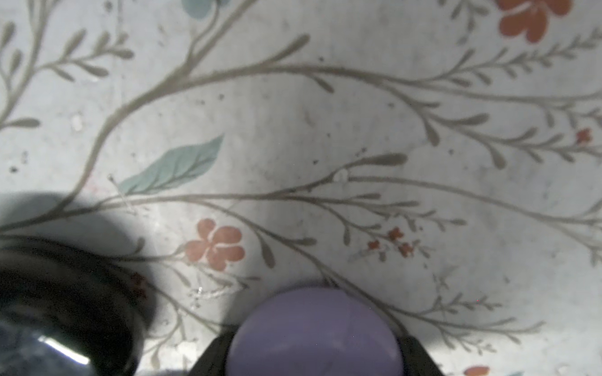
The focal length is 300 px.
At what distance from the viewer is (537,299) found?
8.7cm

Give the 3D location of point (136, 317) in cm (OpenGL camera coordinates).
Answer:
(-4.5, -3.3, -8.6)

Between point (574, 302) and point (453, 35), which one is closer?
point (453, 35)

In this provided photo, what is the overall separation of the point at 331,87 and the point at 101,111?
53 millimetres

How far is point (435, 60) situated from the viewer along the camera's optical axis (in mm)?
64

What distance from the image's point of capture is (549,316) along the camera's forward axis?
9.0 cm

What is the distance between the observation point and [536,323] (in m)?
0.091

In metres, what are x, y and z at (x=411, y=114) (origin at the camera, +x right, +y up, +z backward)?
(0.026, 0.016, -0.068)

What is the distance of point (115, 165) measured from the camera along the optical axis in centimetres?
7.6

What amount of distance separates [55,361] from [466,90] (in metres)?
0.111

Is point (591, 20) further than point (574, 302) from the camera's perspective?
No

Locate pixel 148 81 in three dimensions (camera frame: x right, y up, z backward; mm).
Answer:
(-33, 22, -68)

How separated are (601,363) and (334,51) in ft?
0.424

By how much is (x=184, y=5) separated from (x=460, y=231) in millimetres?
83

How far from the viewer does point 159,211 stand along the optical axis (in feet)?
0.265

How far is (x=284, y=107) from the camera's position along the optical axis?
6.9 centimetres

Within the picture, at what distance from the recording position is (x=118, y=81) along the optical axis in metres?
0.069

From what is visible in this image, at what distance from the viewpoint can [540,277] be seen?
0.277 feet

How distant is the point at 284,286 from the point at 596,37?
9.3cm

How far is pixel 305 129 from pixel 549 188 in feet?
0.210

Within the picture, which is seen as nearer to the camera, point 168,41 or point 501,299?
point 168,41
